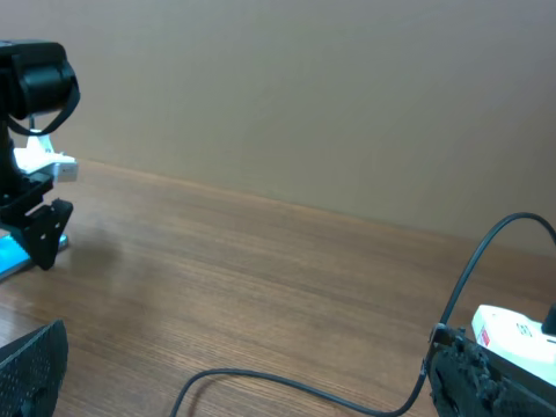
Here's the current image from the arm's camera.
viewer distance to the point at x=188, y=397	28 cm
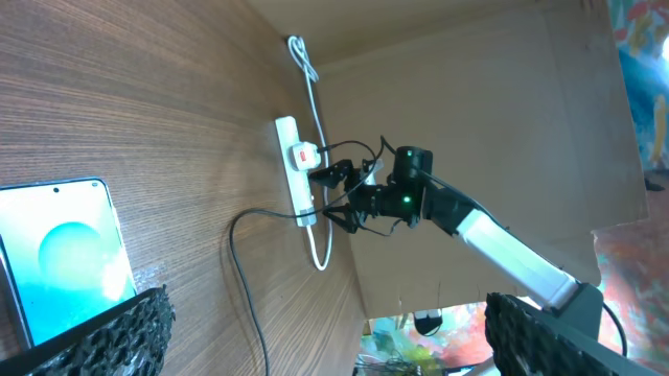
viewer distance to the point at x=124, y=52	29 cm
